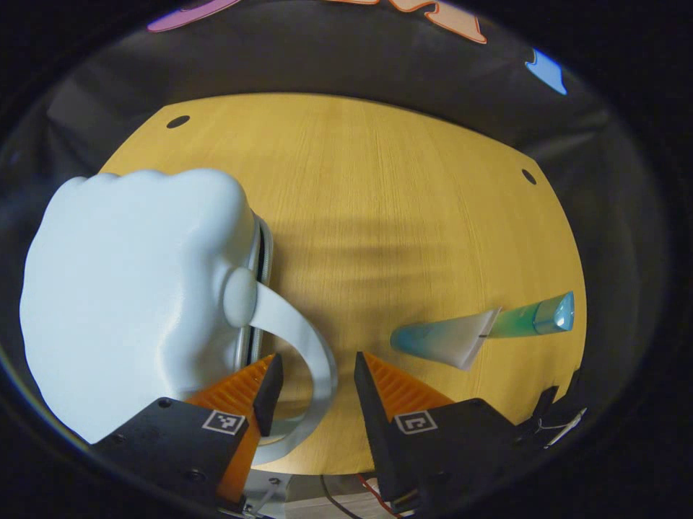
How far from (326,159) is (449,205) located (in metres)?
0.217

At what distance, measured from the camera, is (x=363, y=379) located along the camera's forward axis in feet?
0.371

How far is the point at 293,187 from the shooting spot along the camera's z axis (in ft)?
1.011

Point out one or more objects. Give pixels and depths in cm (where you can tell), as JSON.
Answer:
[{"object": "table", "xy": [376, 187], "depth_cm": 33.4}, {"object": "suitcase", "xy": [138, 303]}]

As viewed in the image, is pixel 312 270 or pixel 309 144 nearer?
pixel 312 270

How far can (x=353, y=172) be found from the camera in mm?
337

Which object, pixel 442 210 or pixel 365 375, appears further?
pixel 442 210

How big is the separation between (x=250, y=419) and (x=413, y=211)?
0.337m

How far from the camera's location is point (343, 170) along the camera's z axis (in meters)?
0.335

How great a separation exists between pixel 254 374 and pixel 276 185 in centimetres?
28.4

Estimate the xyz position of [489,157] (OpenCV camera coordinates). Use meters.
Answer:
(0.365, -0.284, 0.441)

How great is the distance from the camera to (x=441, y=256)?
0.312 metres

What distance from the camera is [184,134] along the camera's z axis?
317 millimetres

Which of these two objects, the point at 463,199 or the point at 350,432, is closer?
the point at 350,432

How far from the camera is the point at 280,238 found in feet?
0.906

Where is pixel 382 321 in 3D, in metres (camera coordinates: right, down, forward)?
(0.045, 0.084, 0.264)

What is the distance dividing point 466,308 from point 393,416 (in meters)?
0.268

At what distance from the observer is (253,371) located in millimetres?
103
